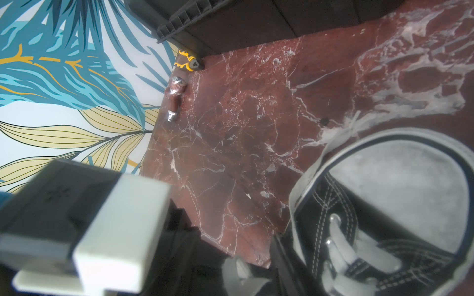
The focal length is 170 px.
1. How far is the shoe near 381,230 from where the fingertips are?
About 9 centimetres straight-line.
